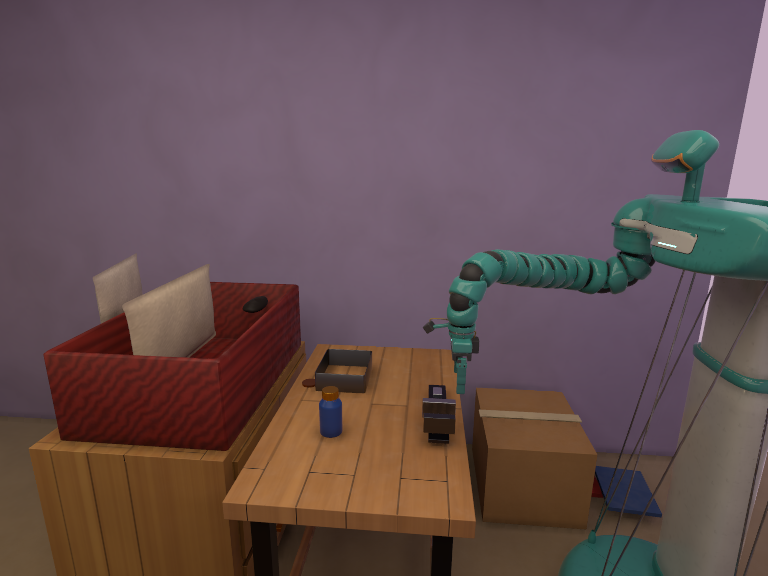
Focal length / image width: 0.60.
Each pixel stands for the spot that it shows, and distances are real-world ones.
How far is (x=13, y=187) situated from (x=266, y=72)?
1.53 meters

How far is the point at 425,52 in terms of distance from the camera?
216.2 cm

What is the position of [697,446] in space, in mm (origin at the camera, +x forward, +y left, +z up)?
(1395, -928, -469)

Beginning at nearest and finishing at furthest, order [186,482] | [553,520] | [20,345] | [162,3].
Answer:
[186,482] < [553,520] < [162,3] < [20,345]

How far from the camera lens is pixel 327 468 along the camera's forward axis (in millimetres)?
1251

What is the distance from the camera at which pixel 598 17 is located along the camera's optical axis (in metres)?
2.06

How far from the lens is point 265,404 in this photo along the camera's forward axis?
174.9cm

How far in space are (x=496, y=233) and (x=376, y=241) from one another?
604mm

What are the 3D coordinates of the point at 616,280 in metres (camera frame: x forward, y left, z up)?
(1.420, -0.701, 0.023)

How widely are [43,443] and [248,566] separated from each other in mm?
762

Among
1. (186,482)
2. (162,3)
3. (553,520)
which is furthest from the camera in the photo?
(162,3)

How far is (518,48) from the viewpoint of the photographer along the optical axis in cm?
212.2

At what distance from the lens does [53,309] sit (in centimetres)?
269.7

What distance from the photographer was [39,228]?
8.440 ft

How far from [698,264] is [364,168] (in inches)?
62.11

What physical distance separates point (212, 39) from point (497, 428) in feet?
7.40

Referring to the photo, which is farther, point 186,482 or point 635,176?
point 635,176

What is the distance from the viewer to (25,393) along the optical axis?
2.87 m

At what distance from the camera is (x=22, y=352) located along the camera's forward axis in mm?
2794

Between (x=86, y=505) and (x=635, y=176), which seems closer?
(x=86, y=505)

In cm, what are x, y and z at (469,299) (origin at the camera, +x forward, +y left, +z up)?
(114.1, -20.7, -2.8)

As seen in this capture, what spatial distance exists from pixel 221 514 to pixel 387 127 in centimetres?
175.7

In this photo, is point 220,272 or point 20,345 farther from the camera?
point 20,345
